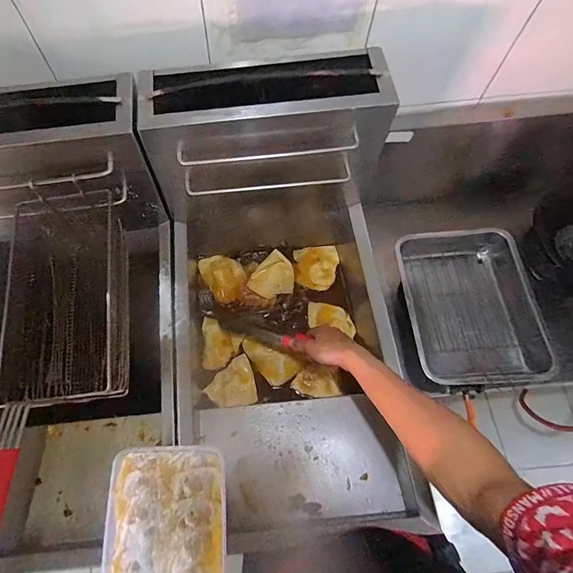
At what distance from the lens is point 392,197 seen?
1.190 metres

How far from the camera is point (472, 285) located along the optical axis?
3.042 ft

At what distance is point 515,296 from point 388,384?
48.2 cm

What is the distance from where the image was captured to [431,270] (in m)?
0.919

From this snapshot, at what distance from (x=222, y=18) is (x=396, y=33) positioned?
1.683 ft

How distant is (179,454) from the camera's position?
0.590 metres

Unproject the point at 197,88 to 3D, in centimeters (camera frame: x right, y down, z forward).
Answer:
(-15.2, -32.7, 62.9)

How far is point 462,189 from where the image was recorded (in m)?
1.167

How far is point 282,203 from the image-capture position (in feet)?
3.080

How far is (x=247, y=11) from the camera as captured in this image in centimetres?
65.6

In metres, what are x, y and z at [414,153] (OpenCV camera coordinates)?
(0.350, -0.372, 1.134)

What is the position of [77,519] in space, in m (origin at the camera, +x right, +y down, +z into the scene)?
(-0.367, 0.408, 0.629)

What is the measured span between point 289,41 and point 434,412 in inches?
26.16

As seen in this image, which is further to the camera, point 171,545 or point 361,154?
point 361,154

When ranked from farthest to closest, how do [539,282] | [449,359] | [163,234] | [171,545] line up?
[539,282] > [449,359] > [163,234] > [171,545]

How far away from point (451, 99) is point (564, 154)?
335 millimetres

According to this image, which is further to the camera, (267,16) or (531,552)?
(267,16)

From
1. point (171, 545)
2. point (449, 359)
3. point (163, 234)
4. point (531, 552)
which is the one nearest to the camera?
point (531, 552)

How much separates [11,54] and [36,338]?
51.7cm

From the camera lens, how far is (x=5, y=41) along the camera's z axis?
632 millimetres

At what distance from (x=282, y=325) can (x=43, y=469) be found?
1.801ft

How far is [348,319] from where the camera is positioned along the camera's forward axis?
0.892 meters

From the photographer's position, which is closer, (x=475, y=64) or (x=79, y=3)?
(x=79, y=3)
